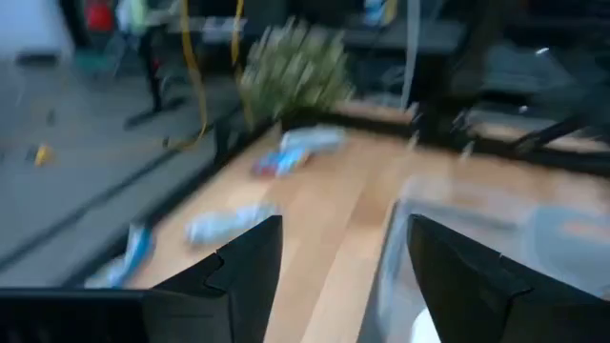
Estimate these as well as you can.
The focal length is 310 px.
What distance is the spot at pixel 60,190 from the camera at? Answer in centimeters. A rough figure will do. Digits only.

194

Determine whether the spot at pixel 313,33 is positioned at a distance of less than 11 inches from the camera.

nope

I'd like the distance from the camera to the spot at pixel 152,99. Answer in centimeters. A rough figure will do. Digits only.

305

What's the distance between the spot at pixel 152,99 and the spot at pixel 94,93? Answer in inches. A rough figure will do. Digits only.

38

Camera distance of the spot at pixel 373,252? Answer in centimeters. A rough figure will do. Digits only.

40

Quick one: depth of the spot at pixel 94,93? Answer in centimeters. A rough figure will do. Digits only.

345

